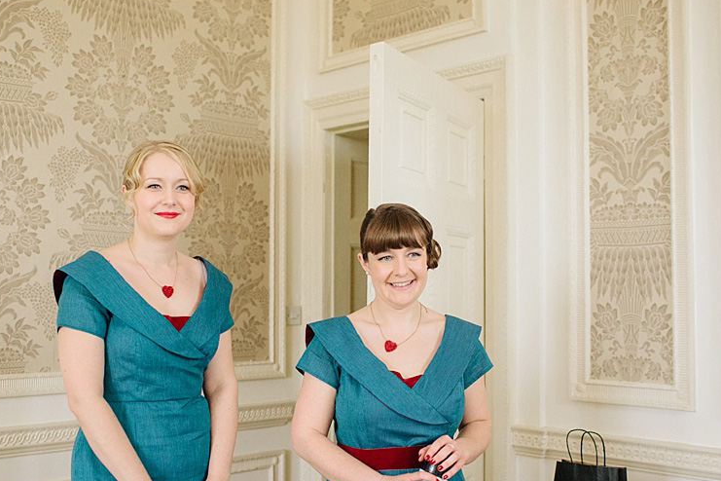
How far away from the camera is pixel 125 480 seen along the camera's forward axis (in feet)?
5.60

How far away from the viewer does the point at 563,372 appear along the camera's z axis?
2775 millimetres

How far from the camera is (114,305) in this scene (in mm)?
1780

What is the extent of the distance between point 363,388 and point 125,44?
1.92m

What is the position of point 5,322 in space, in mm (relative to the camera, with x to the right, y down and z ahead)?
(-1200, 278, 2695)

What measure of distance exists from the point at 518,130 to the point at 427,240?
4.21 feet

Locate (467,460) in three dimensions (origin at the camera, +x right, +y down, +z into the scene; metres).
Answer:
(0.23, 0.48, 1.76)

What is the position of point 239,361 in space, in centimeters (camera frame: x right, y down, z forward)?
(-51, 51, 339)

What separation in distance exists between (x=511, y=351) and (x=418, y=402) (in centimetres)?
122

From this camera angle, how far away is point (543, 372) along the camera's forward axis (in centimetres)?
282

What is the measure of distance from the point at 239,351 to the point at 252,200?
0.65m

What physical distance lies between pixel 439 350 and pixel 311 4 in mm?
2349

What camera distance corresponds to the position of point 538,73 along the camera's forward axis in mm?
2906

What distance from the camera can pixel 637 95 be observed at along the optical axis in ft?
8.80

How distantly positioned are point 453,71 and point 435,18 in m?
0.27

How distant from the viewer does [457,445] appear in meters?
1.75

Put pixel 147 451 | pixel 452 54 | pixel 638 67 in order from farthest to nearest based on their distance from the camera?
1. pixel 452 54
2. pixel 638 67
3. pixel 147 451

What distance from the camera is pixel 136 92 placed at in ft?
10.2

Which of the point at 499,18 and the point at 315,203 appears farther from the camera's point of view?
the point at 315,203

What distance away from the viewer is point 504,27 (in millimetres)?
3015

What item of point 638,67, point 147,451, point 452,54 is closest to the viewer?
point 147,451

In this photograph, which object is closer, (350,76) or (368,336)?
(368,336)

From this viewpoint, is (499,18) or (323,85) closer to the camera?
(499,18)
